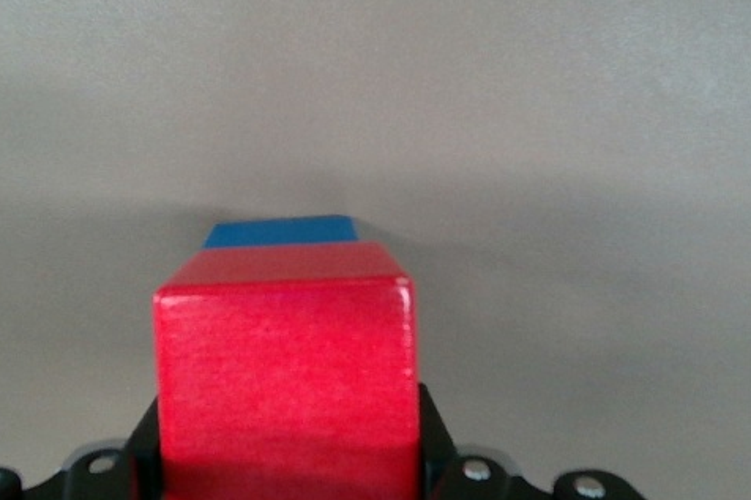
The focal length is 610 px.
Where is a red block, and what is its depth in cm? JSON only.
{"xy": [287, 406], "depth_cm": 11.7}
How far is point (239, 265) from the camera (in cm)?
13.5
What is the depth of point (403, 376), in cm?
11.8
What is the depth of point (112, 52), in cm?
20.5
